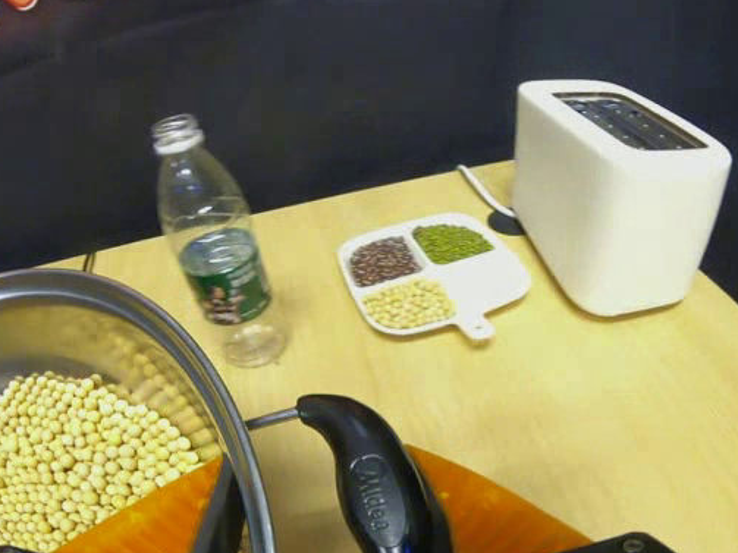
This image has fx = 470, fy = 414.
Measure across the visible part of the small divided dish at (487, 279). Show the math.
Actual size: about 16.8 cm
Edges: (342, 276), (528, 276)
Size in the image = 528 - 342 = 186 px
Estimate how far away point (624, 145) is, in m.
0.262
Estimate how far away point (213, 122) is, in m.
0.556
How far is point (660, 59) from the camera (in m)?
0.548
